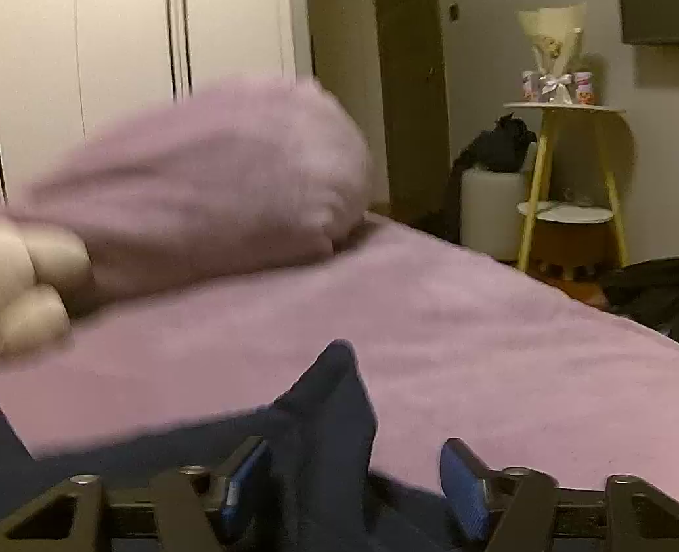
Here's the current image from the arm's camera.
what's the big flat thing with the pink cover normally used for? sleeping or resting
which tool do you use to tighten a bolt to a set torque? a torque wrench
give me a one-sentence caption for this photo A gripper's view over dark fabric on a pink bed in a bedroom.
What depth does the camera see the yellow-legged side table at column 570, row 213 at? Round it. 167 cm
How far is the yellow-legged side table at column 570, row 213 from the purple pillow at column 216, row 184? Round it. 152 cm
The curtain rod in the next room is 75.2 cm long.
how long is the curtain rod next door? 75.2 cm
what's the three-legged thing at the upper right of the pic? a small round side table
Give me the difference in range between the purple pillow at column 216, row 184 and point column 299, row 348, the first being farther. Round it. 17 cm
